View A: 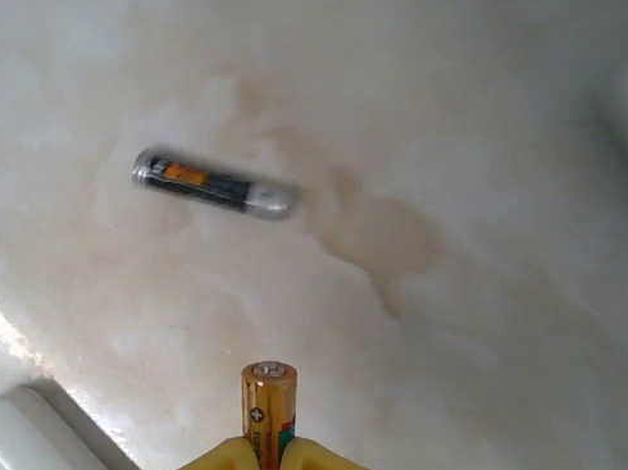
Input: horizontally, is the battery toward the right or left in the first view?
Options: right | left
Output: left
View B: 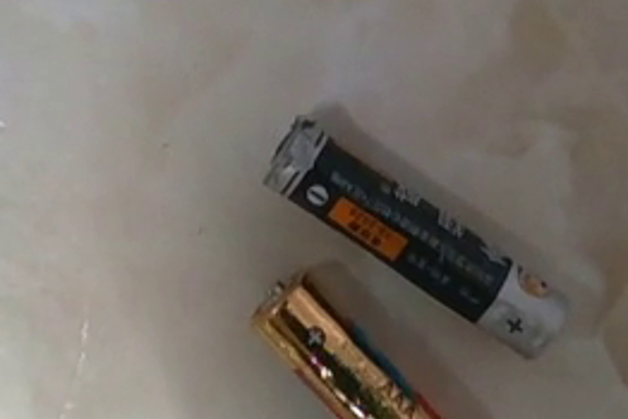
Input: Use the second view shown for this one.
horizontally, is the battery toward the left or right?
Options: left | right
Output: right
